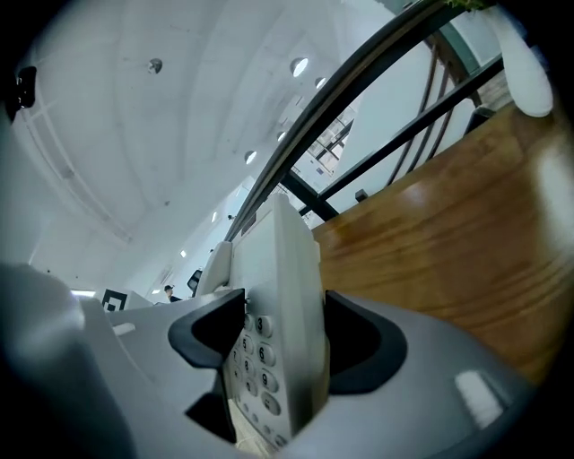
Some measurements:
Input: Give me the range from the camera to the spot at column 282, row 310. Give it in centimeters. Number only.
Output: 7
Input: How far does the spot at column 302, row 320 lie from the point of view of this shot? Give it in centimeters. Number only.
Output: 7
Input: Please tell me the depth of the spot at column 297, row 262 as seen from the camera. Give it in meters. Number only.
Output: 0.08
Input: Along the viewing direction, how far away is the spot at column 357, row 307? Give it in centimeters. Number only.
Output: 6
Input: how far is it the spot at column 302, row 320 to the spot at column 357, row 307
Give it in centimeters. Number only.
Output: 3
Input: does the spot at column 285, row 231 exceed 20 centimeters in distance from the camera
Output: No.
